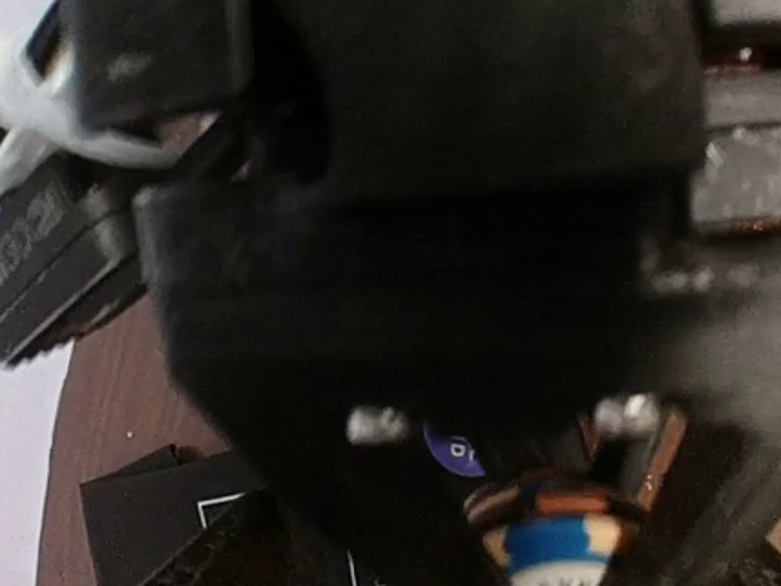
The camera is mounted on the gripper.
Question: To grab the blue-and-white end chip at (564, 559), do I steer left or right?
Options: left | right
Answer: right

